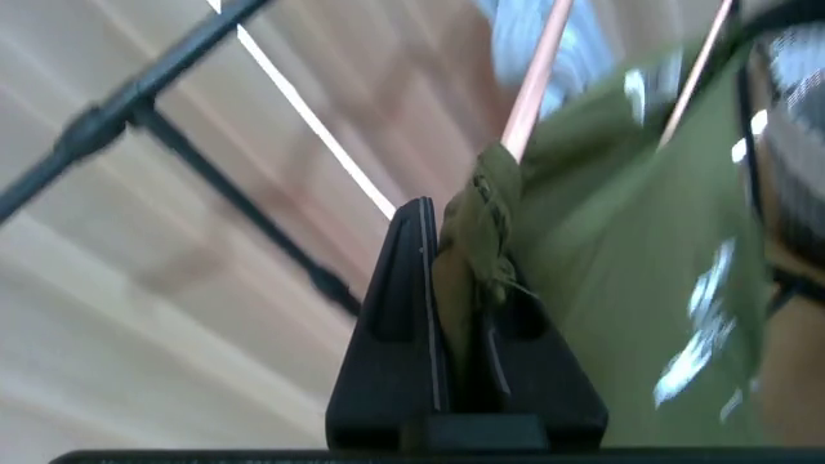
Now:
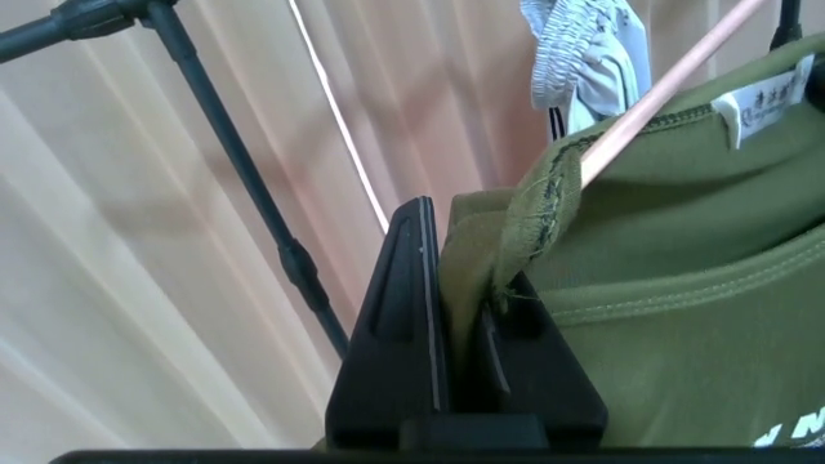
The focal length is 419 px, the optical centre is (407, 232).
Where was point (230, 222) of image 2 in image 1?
[251, 254]
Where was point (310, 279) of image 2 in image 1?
[344, 295]
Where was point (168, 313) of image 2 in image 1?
[222, 349]
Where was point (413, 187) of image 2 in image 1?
[407, 171]
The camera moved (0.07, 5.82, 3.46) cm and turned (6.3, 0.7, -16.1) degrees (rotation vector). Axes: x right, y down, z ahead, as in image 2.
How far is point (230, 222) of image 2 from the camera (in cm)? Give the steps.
Match in image 1: (251, 254)
Lens distortion: small
Without the rotation = (251, 254) rotated by (-6.3, -0.7, 16.1) degrees = (238, 255)
Disparity in y = 255 - 222 = 33 px
Pixels from centre = 255 - 232 = 23 px
Depth = (focal length * move down - pixels from centre * move ahead) / disparity = (419 * 5.82 - 23 * 3.46) / 33 = (2438.58 - 79.58) / 33 = 2359 / 33 = 71.5 cm
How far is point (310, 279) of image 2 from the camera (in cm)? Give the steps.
Match in image 1: (344, 295)
Lens distortion: small
Without the rotation = (344, 295) rotated by (-6.3, -0.7, 16.1) degrees = (316, 321)
Disparity in y = 321 - 279 = 42 px
Pixels from centre = 321 - 232 = 89 px
Depth = (focal length * move down - pixels from centre * move ahead) / disparity = (419 * 5.82 - 89 * 3.46) / 42 = (2438.58 - 307.94) / 42 = 2130.64 / 42 = 50.7 cm
